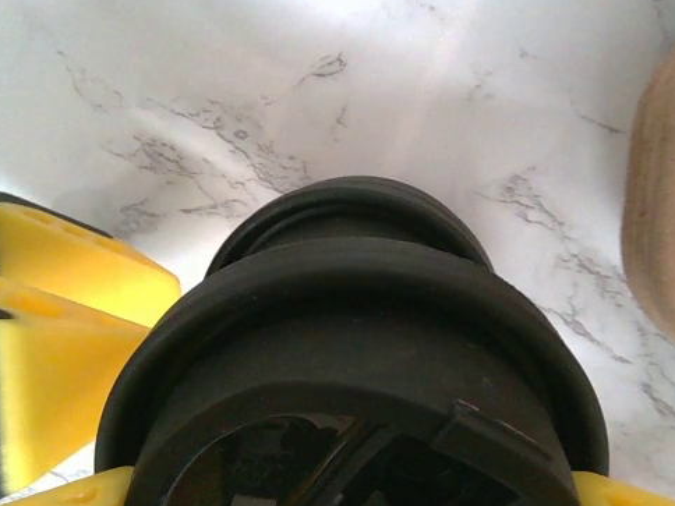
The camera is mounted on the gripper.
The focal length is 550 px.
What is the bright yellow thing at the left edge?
It looks like part of one of the gripper's fingers.
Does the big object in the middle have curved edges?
Yes, it does.
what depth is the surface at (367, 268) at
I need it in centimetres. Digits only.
7.7
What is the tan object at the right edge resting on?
The tan object is on a white, marble-patterned surface.
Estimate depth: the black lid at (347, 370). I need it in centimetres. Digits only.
6.8
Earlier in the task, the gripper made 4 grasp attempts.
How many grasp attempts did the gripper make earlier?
4 grasp attempts
